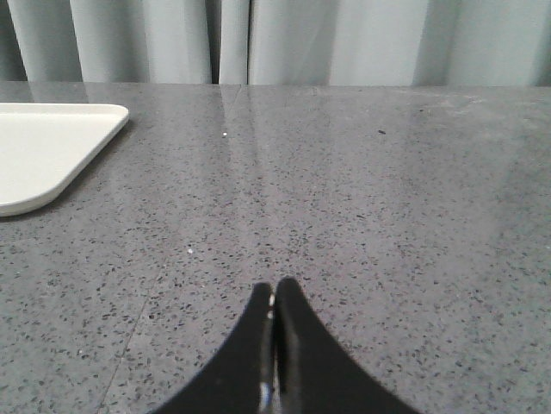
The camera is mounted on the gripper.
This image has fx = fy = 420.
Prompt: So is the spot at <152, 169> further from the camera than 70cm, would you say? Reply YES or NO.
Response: NO.

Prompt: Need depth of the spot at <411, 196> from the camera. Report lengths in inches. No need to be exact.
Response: About 12in from the camera.

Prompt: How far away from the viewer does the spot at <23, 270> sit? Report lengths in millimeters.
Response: About 240mm from the camera.

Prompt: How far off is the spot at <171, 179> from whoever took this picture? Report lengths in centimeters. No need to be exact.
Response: Maybe 34cm.

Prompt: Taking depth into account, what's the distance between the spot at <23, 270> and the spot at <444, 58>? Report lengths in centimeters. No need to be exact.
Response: I get 58cm.

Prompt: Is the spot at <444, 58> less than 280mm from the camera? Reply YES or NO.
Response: NO.

